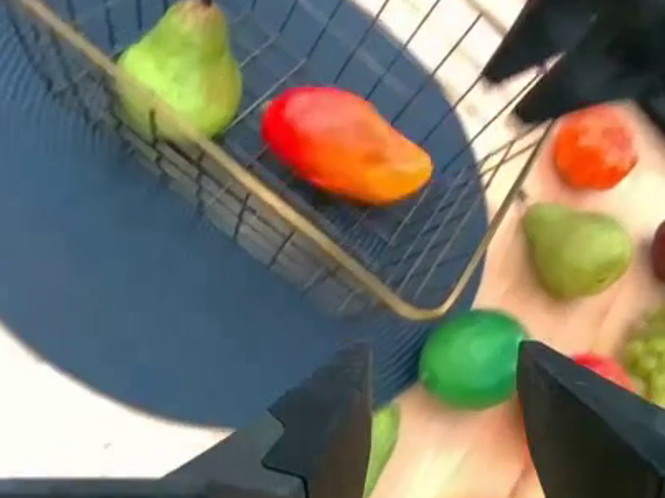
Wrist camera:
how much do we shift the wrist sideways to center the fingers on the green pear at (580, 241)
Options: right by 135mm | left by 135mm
right by 135mm
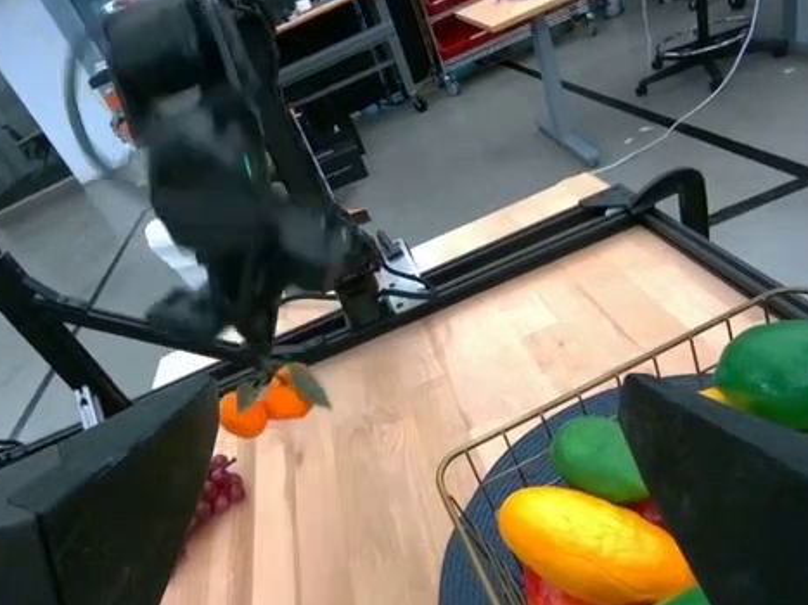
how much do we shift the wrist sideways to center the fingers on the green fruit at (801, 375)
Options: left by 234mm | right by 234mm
right by 234mm
